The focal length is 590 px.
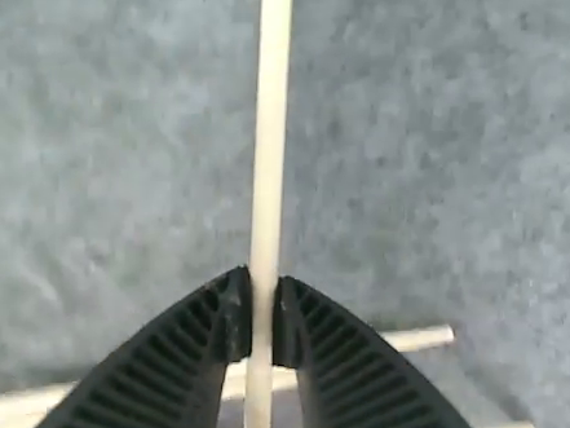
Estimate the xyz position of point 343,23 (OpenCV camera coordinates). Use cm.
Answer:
(1.7, -5.5, 16.9)

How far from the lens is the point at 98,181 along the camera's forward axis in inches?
6.74

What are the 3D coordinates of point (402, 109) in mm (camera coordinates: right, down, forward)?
(35, -31, 175)

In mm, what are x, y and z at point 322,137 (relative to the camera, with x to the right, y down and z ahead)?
(11, -23, 175)

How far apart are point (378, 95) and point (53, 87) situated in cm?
9.4

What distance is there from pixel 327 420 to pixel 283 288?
0.125ft

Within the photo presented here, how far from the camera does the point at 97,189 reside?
0.171 m

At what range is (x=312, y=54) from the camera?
170 millimetres

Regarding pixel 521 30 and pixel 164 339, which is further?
pixel 521 30

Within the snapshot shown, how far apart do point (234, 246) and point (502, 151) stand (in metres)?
0.087

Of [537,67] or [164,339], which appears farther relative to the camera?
[537,67]

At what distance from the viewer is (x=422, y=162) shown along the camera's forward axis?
0.586 ft

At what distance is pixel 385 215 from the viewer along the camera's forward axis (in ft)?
0.594

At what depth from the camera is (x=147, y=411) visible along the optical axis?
90 mm

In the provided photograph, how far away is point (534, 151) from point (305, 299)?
0.101 metres

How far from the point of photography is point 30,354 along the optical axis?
0.180 meters

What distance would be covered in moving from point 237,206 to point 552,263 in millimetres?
102

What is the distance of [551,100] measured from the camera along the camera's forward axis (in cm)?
17.8

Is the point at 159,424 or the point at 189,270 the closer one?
the point at 159,424

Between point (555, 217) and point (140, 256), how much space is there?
12.9 cm

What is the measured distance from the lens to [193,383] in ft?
0.321
